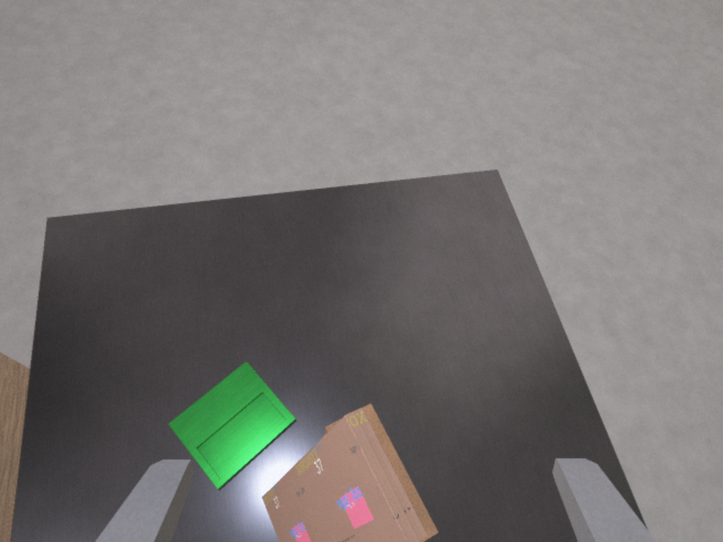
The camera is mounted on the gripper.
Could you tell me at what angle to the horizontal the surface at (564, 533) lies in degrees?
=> 0
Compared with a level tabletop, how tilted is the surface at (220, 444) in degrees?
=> 0
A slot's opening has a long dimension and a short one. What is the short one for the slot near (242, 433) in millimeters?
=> 42
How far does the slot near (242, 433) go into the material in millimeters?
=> 7
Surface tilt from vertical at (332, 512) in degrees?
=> 20
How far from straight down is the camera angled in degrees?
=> 29
